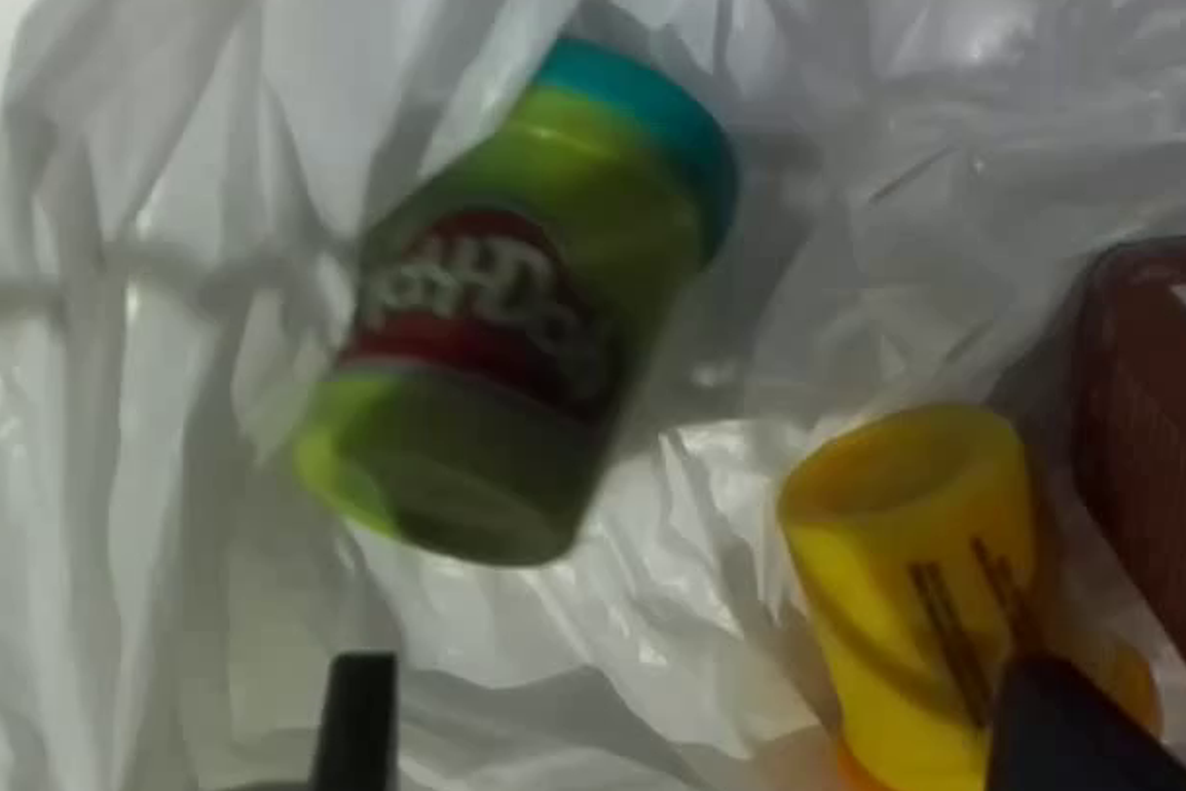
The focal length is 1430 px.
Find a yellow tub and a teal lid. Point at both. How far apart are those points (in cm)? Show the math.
Yellow tub: pixel (922, 601), depth ≈ 20.8 cm
Teal lid: pixel (655, 110), depth ≈ 19.6 cm
Gap across the image ≈ 7.9 cm
Depth gap = 20.8 - 19.6 = 1.2 cm
Straight-line distance = √(gap across the image² + depth gap²) = √(7.9² + 1.2²) = 8.0 cm
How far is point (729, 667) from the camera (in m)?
0.240
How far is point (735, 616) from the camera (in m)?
0.237
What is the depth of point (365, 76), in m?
0.197
